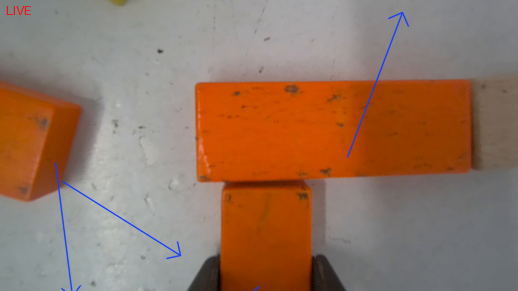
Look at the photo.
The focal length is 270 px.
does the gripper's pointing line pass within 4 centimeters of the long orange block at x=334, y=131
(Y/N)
N.
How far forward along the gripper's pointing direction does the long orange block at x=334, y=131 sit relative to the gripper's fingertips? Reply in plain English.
Approximately 1.2 centimeters.
